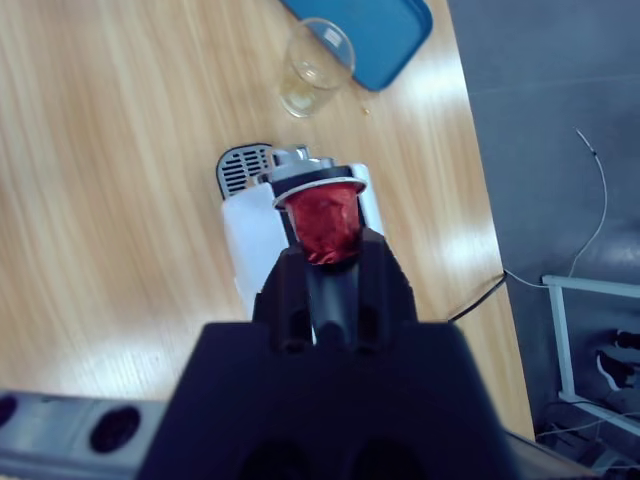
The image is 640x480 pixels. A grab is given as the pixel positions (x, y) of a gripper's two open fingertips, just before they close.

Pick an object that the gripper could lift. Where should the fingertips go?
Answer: [[278, 39], [348, 92]]

